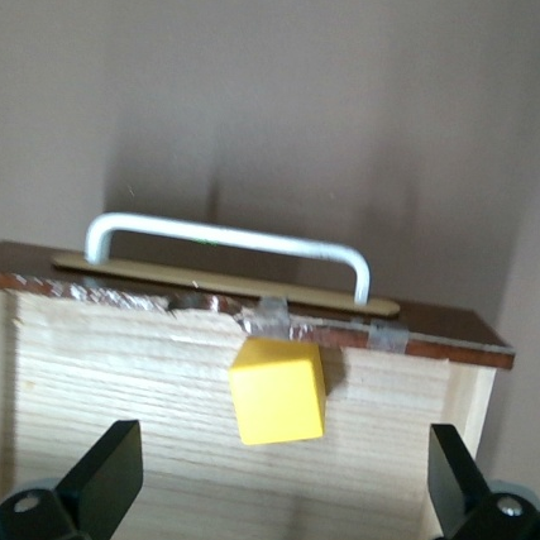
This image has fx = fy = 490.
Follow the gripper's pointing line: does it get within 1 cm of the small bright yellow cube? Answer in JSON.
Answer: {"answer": false}
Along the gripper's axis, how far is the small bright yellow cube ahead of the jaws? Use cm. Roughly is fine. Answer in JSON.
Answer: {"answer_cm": 11}
